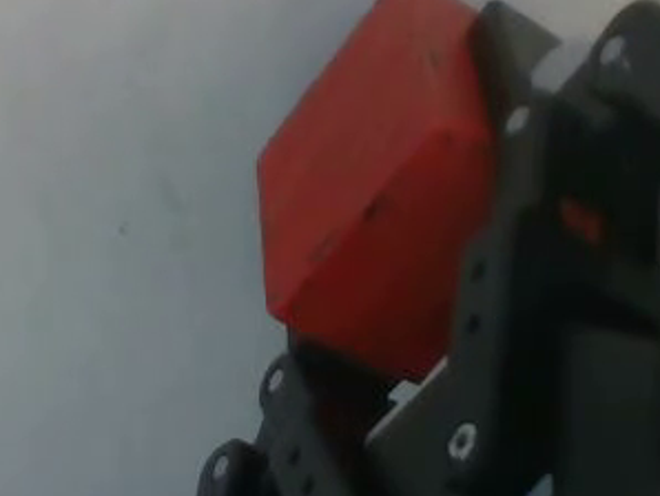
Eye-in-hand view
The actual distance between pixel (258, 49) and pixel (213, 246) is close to 0.061m.
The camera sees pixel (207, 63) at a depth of 0.324m.
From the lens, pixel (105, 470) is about 0.414m away.
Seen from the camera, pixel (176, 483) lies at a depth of 0.419m.
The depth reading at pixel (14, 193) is 0.347m.
